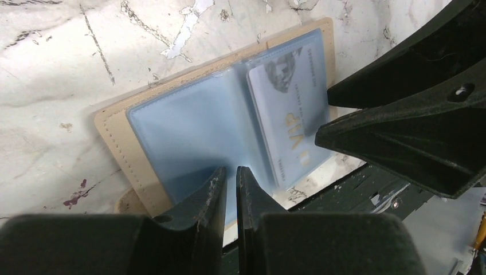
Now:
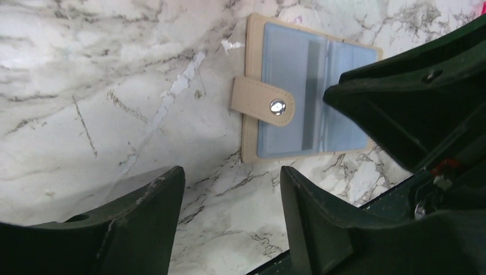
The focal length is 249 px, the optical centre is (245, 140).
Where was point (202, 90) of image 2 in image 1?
[229, 10]
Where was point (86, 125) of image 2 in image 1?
[99, 43]
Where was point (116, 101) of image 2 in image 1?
[131, 15]
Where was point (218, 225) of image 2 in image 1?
hidden
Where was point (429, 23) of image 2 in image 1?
out of view
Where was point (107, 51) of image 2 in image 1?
out of view
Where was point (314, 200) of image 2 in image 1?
on the gripper
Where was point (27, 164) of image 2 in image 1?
[35, 88]
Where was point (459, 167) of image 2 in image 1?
moved
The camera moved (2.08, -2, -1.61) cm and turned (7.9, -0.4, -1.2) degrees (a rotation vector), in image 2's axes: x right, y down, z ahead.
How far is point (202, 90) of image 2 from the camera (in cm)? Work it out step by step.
In image 1: (229, 10)
Lens distortion: small
With the camera's turn undone = (229, 10) rotated by (-7.9, 0.4, 1.2) degrees = (234, 51)
Disparity in y = 51 - 90 = -39 px
Pixels from centre = 51 - 140 = -89 px
Depth = (focal length * move down - pixels from centre * move ahead) / disparity = (249 * (-2) - (-89) * (-1.61)) / (-39) = (-498 - 143.29) / (-39) = -641.29 / (-39) = 16.4 cm
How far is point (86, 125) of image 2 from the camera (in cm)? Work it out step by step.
In image 1: (99, 43)
Lens distortion: small
With the camera's turn undone = (99, 43) rotated by (-7.9, 0.4, 1.2) degrees = (109, 78)
Disparity in y = 78 - 125 = -47 px
Pixels from centre = 78 - 140 = -62 px
Depth = (focal length * move down - pixels from centre * move ahead) / disparity = (249 * (-2) - (-62) * (-1.61)) / (-47) = (-498 - 99.82) / (-47) = -597.82 / (-47) = 12.7 cm
